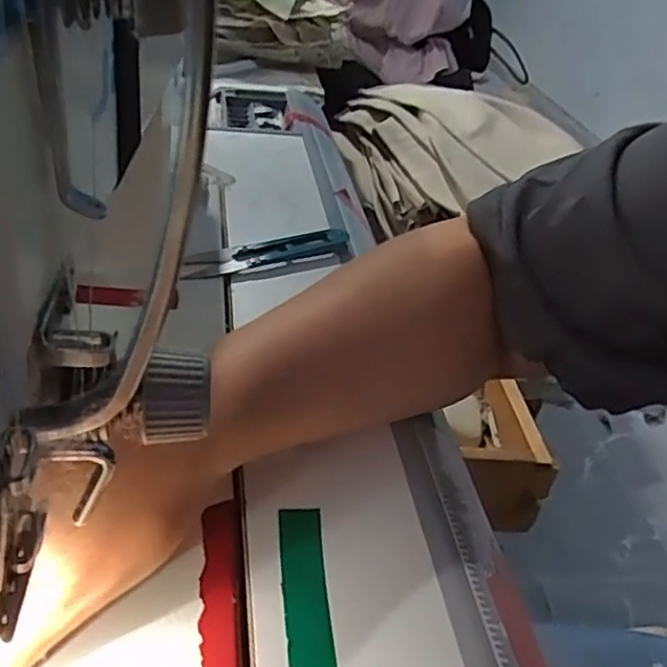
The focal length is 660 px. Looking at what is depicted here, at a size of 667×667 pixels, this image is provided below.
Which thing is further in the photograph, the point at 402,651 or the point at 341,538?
the point at 341,538

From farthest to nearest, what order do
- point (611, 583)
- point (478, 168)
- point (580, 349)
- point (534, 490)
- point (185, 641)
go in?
point (611, 583) → point (478, 168) → point (534, 490) → point (580, 349) → point (185, 641)

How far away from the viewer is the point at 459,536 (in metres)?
0.288

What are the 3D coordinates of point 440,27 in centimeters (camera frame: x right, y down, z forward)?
(19.8, -57.5, 125.2)

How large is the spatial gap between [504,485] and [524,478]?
0.067 feet

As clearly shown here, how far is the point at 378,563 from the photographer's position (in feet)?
0.883

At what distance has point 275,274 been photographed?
414 millimetres

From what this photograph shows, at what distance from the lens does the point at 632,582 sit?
1.183 metres

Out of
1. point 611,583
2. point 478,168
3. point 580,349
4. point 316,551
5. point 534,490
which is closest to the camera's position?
point 316,551

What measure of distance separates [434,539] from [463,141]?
27.79 inches

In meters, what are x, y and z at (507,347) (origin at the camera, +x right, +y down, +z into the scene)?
(0.086, 0.007, 0.342)

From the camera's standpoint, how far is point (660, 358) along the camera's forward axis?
31.8 cm

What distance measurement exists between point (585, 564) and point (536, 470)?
64.3 centimetres

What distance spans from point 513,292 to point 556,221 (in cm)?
3.6

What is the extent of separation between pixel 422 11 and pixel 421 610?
3.833 ft

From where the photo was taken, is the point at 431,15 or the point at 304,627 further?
the point at 431,15

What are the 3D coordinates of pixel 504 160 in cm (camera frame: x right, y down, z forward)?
(22.6, -23.1, 90.0)

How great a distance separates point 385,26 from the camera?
124.6 centimetres

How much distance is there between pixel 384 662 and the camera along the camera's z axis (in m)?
0.236

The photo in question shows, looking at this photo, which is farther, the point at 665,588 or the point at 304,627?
the point at 665,588

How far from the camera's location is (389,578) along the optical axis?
0.867ft

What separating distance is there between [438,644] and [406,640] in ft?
0.039

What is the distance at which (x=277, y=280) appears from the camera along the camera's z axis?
0.413m
